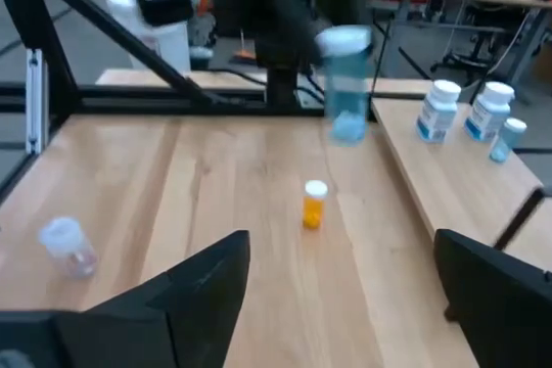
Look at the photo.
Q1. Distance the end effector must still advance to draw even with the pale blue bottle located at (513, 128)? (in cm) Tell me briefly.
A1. It's 35.4 centimetres.

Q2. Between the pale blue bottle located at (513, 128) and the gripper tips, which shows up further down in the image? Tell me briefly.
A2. The gripper tips are further down in the image.

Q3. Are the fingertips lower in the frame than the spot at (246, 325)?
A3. No.

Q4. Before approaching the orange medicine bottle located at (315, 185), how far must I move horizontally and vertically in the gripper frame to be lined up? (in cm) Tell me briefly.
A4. The gripper should go 0.4 centimetres left and 8.0 centimetres down.

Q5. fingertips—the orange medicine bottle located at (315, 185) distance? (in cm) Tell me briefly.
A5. Around 27.7 centimetres, I'd say.

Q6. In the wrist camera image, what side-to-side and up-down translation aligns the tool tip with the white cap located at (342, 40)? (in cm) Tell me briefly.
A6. Move 0.6 centimetres right and 6.6 centimetres up.

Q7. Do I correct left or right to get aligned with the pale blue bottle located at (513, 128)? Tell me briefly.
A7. Looks like right.

